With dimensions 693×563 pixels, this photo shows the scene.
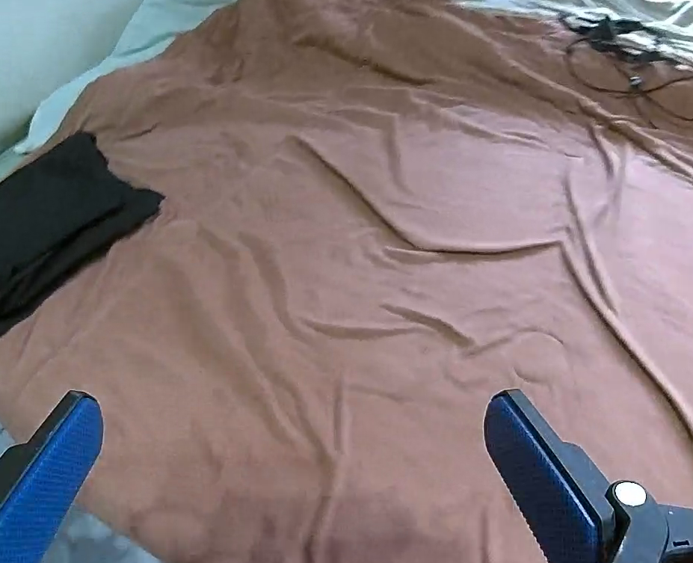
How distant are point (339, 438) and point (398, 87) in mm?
470

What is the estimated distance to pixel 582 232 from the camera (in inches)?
13.47

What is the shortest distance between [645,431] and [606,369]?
4.9 cm

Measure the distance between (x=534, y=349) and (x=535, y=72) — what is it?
46.5 cm

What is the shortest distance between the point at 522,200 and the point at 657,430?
22.4 cm

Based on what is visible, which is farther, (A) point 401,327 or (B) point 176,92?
(B) point 176,92

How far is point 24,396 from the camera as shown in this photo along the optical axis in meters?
0.316

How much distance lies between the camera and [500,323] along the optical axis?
298 mm

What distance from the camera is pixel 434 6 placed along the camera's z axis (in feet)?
2.222

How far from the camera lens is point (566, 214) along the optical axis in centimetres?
36.0

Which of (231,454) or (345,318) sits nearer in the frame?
(231,454)

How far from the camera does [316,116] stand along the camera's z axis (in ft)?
1.709

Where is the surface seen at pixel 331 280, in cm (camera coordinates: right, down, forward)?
(-1.1, -0.1, 34.8)

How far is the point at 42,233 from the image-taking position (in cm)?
41.4

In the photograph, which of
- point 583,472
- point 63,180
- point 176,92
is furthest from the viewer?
point 176,92

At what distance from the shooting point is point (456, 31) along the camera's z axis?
0.629 meters

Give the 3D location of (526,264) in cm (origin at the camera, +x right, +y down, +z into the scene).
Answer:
(13.4, -1.2, 32.3)

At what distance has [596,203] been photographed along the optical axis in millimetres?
370

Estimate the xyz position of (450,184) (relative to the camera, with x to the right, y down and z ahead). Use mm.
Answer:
(94, -85, 397)

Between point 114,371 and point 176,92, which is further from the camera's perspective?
point 176,92

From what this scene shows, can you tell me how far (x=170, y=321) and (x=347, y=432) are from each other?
0.169m

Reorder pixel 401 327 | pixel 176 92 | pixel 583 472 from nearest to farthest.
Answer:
pixel 583 472, pixel 401 327, pixel 176 92

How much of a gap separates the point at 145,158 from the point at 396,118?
0.301m
